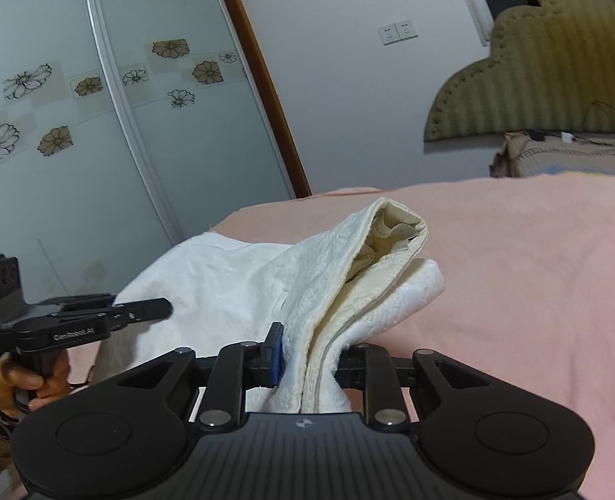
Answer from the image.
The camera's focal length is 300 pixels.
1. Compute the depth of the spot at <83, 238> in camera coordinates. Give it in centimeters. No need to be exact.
About 81 cm from the camera.
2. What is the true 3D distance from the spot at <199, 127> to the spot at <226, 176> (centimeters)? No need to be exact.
My estimate is 28 cm.
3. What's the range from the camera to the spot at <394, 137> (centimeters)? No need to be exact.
Its depth is about 140 cm.
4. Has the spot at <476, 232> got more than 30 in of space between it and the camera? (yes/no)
No.
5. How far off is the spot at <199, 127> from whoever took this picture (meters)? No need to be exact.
1.25 m.
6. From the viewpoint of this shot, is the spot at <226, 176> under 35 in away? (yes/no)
No.
